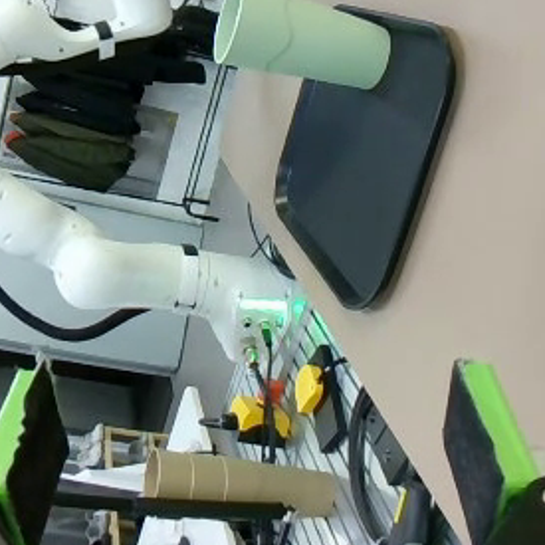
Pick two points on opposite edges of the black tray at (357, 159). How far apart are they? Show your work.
True span ≈ 26.3 cm
Edges: (322, 274), (400, 19)
Apparent span = √((400 − 322)² + (274 − 19)²) = 267 px
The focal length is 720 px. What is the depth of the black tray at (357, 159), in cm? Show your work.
Distance = focal length × true span ÷ apparent span = 720 × 26.3 ÷ 267 = 70.9 cm
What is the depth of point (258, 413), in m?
1.080
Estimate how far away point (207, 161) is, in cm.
471.4
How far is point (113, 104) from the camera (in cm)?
431.1
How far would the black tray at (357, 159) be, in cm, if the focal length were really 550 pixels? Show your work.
Distance = focal length × true span ÷ apparent span = 550 × 26.3 ÷ 267 = 54.2 cm
